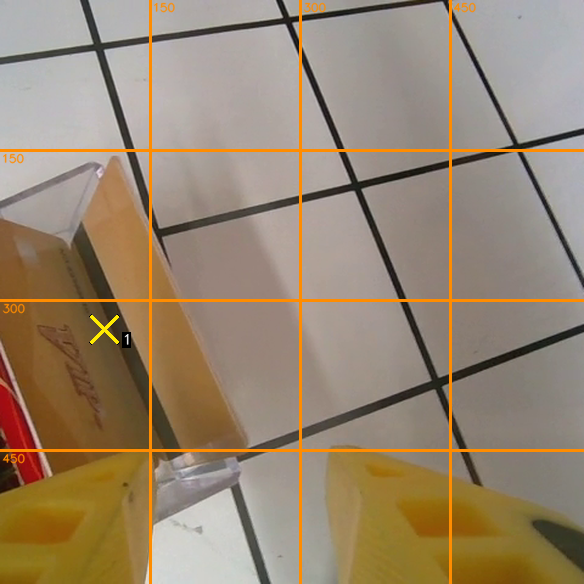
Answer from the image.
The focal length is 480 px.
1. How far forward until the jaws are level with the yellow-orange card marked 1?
Around 6.3 cm.
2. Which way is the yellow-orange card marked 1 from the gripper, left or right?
Left.
